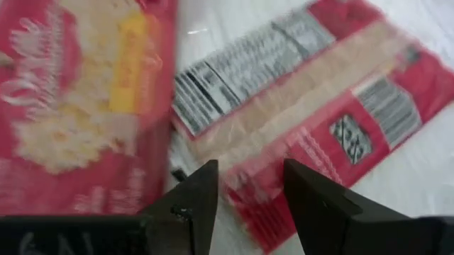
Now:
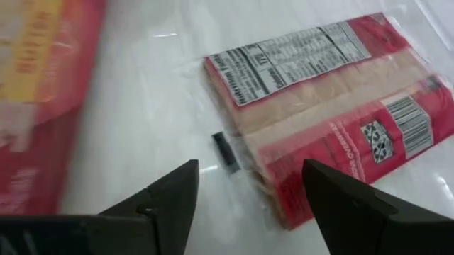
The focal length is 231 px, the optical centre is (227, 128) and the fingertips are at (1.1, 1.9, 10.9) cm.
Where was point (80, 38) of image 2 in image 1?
[161, 53]
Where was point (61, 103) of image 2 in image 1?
[154, 113]
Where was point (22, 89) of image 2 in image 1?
[124, 102]
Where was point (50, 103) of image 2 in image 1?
[145, 114]
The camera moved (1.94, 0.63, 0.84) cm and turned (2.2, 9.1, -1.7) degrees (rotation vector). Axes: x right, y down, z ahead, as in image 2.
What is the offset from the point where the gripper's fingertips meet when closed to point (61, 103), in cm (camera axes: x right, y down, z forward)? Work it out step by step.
Match in image 1: (154, 113)
Lens distortion: small
With the camera's turn undone = (154, 113) rotated by (-2.2, -9.1, 1.7) degrees = (112, 118)
Shift in x = 112 − 61 = 51 px
Pixels from centre = 112 − 227 = -115 px
Depth = (focal length × move right − pixels from centre × move ahead) / shift = (231 × 1.94 − (-115) × 0.84) / 51 = (448.14 − (-96.6)) / 51 = 544.74 / 51 = 10.7 cm
Right of the camera = (x − centre x) × depth / focal length = (61 − 227) × 10.7 / 231 = -7.7 cm
Down from the camera = (y − centre y) × depth / focal length = (103 − 128) × 10.7 / 231 = -1.2 cm
Offset = (right, down, depth) − fingertips = (-7.7, -1.2, 10.7) − (1.1, 1.9, 10.9) = (-8.8, -3.1, -0.2) cm
Would the fingertips close on that exact spot? no
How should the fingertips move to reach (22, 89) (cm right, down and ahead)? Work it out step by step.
Match in image 1: (124, 102)
Lens distortion: small
With the camera's turn undone = (124, 102) rotated by (-2.2, -9.1, 1.7) degrees = (78, 105)
Shift in x = 78 − 22 = 56 px
Pixels from centre = 78 − 227 = -149 px
Depth = (focal length × move right − pixels from centre × move ahead) / shift = (231 × 1.94 − (-149) × 0.84) / 56 = (448.14 − (-125.16)) / 56 = 573.3 / 56 = 10.2 cm
Right of the camera ≈ -9.2 cm
Down from the camera ≈ -1.8 cm
Offset = (right, down, depth) − fingertips = (-9.2, -1.8, 10.2) − (1.1, 1.9, 10.9) = (-10.3, -3.7, -0.7) cm
Would the fingertips close on that exact spot? no
